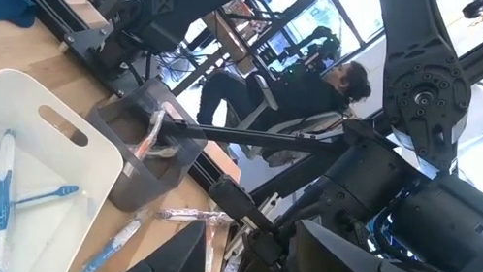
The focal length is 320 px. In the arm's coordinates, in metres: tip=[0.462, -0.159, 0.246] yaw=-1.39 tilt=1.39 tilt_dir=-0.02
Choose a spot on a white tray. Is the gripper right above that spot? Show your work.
White tray: pixel (54, 161)
Where the gripper would land: below the picture
Error right in the picture ≈ -0.050 m
Error up in the picture ≈ 0.215 m
Picture right, in the arm's axes = (cos(yaw), sin(yaw)) = (cos(-1.39), sin(-1.39)) = (0.180, -0.984)
Picture up, in the arm's axes = (-sin(yaw), cos(yaw)) = (0.984, 0.180)
Move = error right × picture right + error up × picture up = -0.050 × (0.180, -0.984) + 0.215 × (0.984, 0.180) = (0.203, 0.088) m
New position = tip + move = (0.462, -0.159) + (0.203, 0.088) = (0.665, -0.071) m
Length of the move = √(0.203² + 0.088²) = 0.221 m
Lined up (within 0.02 m)? 0.221 ≥ 0.02, so no
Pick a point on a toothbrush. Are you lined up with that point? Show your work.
Toothbrush: pixel (5, 162)
Where the gripper would land: below the picture
Error right in the picture ≈ -0.084 m
Error up in the picture ≈ 0.173 m
Picture right, in the arm's axes = (cos(yaw), sin(yaw)) = (cos(-1.39), sin(-1.39)) = (0.180, -0.984)
Picture up, in the arm's axes = (-sin(yaw), cos(yaw)) = (0.984, 0.180)
Move = error right × picture right + error up × picture up = -0.084 × (0.180, -0.984) + 0.173 × (0.984, 0.180) = (0.155, 0.114) m
New position = tip + move = (0.462, -0.159) + (0.155, 0.114) = (0.617, -0.045) m
Length of the move = √(0.155² + 0.114²) = 0.192 m
Lined up (within 0.02 m)? 0.192 ≥ 0.02, so no
